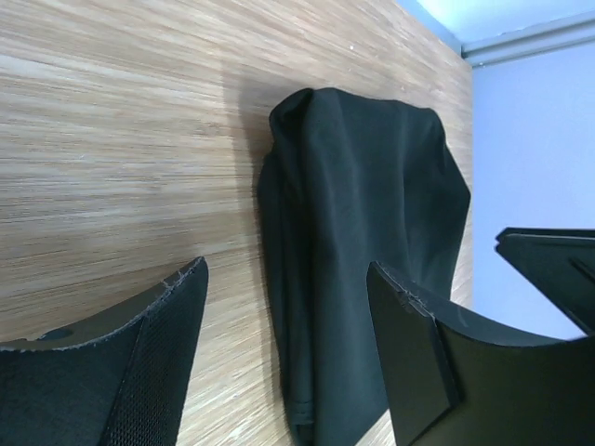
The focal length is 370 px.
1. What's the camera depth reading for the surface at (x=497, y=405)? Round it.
The camera is 6 centimetres from the surface at (x=497, y=405).
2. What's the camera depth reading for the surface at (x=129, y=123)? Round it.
The camera is 13 centimetres from the surface at (x=129, y=123).
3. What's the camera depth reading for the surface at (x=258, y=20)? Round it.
The camera is 18 centimetres from the surface at (x=258, y=20).
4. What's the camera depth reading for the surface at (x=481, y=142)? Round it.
The camera is 50 centimetres from the surface at (x=481, y=142).
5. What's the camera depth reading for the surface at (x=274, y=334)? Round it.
The camera is 19 centimetres from the surface at (x=274, y=334).
